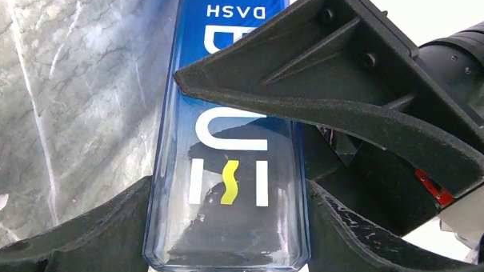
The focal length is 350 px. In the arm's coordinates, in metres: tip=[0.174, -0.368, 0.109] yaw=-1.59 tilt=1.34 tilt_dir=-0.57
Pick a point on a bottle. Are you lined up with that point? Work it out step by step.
Bottle: pixel (226, 246)
Where the gripper would land if it went straight down: (232, 185)
Offset right in the picture ≈ -0.030 m
Offset up in the picture ≈ -0.020 m
Picture right, in the arm's axes = (cos(yaw), sin(yaw)) = (cos(-1.59), sin(-1.59)) = (-0.019, -1.000)
Picture up, in the arm's axes = (-sin(yaw), cos(yaw)) = (1.000, -0.019)
Move = offset right × picture right + offset up × picture up = -0.030 × (-0.019, -1.000) + (-0.020) × (1.000, -0.019) = (-0.019, 0.030) m
New position = tip + move = (0.174, -0.368) + (-0.019, 0.030) = (0.155, -0.338) m
Distance to move = √((-0.019)² + 0.030²) = 0.036 m
Lined up (within 0.02 m)? 0.036 ≥ 0.02, so no
